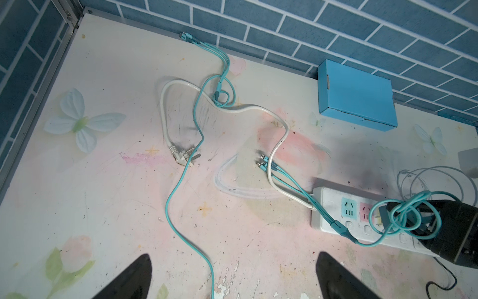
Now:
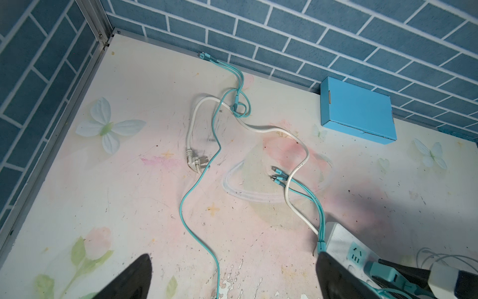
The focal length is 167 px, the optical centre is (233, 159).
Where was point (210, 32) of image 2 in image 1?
[195, 10]
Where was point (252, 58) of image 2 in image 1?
[244, 40]
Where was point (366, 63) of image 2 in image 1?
[367, 43]
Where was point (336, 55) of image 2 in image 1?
[335, 35]
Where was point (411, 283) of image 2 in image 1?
moved
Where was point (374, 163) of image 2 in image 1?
[374, 152]
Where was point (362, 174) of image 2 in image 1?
[362, 163]
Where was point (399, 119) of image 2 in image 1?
[400, 104]
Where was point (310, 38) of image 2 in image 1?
[307, 15]
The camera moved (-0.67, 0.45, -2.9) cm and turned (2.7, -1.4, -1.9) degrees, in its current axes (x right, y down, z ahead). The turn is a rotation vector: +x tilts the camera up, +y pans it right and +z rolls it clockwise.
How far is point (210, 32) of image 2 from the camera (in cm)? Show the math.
Same point in image 1: (195, 10)
Lens distortion: small, but non-square pixels can throw off triangulation
Estimated depth ≈ 36.0 cm
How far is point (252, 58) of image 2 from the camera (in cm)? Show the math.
Same point in image 1: (244, 40)
Lens distortion: small, but non-square pixels can throw off triangulation
Estimated depth ≈ 40.2 cm
